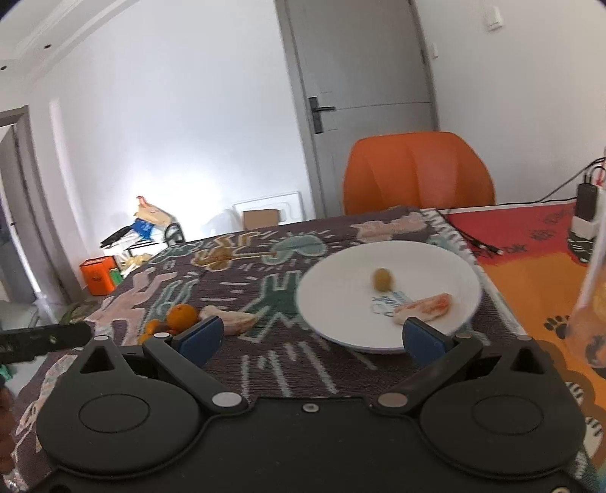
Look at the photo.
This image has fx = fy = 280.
which one closer to camera, the surface at (466, 37) or the surface at (394, 95)?
the surface at (466, 37)
Of the surface at (470, 159) and the surface at (390, 80), which sits deeper in the scene?
the surface at (390, 80)
Estimate the camera's range to the surface at (222, 89).
~1.55 meters
Work out how far the surface at (337, 80) is from the camera's viewpoint.
~1.50 meters
what is distance of the surface at (382, 116) to the camera
~1.58 meters
